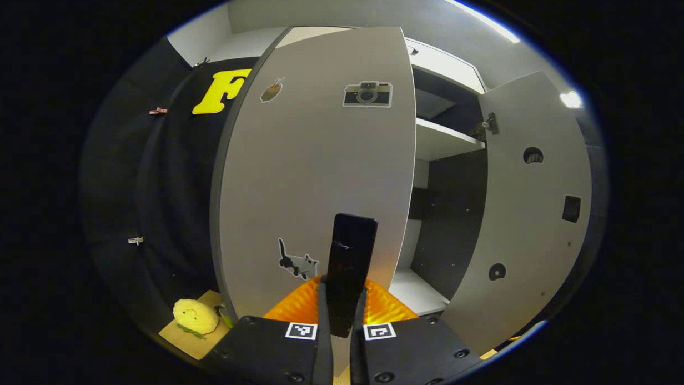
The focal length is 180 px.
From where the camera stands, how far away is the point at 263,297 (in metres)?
0.165

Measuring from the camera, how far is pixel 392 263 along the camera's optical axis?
5.95 inches

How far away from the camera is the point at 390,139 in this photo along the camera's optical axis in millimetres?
151

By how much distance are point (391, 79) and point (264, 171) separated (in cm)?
17.3

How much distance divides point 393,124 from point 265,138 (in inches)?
5.10

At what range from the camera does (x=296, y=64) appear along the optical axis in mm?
164

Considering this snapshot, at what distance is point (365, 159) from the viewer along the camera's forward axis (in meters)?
0.154

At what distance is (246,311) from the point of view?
0.505ft

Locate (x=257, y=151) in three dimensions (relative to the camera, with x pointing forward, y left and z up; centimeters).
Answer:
(16.6, 8.8, 4.9)

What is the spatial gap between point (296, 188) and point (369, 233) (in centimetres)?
9.0

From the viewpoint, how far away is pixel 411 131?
0.148 m

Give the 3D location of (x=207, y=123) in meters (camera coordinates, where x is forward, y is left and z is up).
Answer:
(0.461, 0.484, 0.289)

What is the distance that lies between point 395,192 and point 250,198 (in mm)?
141

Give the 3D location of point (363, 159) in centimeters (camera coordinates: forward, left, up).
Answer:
(15.4, -1.9, 3.4)

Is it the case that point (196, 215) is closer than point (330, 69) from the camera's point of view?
No

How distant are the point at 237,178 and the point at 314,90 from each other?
13.5 centimetres

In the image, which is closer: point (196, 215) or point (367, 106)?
point (367, 106)

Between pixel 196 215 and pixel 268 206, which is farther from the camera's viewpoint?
pixel 196 215

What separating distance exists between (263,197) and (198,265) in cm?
61.3

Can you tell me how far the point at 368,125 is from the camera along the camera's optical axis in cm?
15.3

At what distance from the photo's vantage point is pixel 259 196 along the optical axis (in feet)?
0.542
